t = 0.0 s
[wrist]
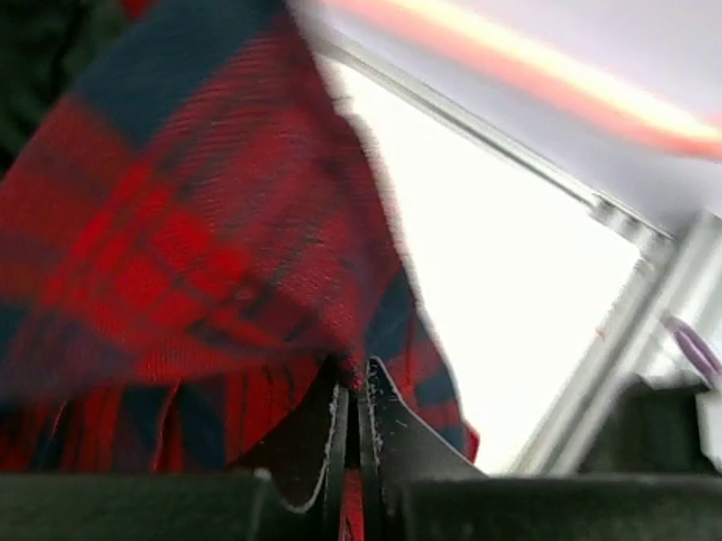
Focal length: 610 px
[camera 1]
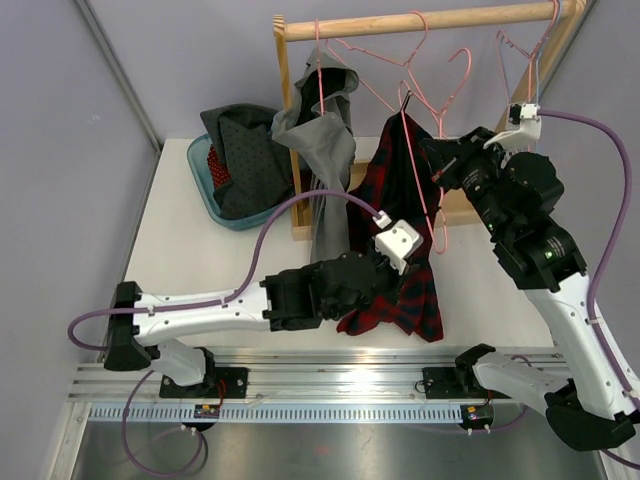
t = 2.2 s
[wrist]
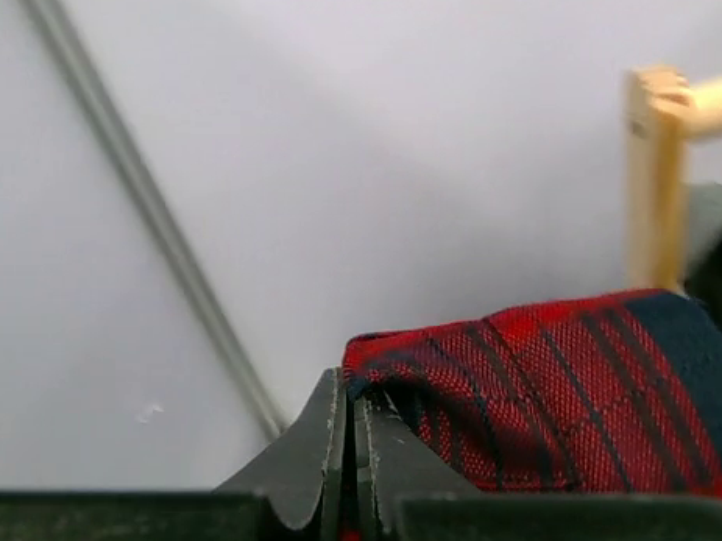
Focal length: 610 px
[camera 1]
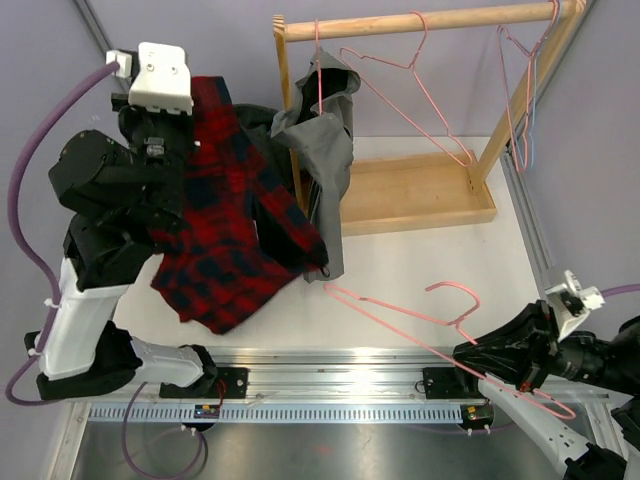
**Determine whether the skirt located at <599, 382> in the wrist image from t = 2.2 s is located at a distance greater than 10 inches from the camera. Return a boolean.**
false

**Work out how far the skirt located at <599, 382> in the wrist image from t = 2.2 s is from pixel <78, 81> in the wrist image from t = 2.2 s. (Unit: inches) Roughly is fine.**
26 inches

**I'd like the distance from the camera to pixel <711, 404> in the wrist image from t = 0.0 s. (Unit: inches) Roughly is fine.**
12 inches

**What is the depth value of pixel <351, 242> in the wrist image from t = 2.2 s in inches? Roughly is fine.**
31 inches

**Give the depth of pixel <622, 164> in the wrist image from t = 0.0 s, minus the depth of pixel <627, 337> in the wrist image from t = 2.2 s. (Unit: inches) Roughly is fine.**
19 inches

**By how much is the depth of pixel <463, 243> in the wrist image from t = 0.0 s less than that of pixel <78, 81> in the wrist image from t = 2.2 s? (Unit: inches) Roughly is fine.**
4 inches

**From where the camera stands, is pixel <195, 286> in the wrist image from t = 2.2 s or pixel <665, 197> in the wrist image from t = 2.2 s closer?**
pixel <665, 197> in the wrist image from t = 2.2 s

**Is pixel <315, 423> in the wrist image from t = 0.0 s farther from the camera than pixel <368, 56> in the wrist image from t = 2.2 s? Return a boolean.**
false

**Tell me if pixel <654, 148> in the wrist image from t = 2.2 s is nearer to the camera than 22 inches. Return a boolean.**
true

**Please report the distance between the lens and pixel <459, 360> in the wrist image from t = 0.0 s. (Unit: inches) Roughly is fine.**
19 inches

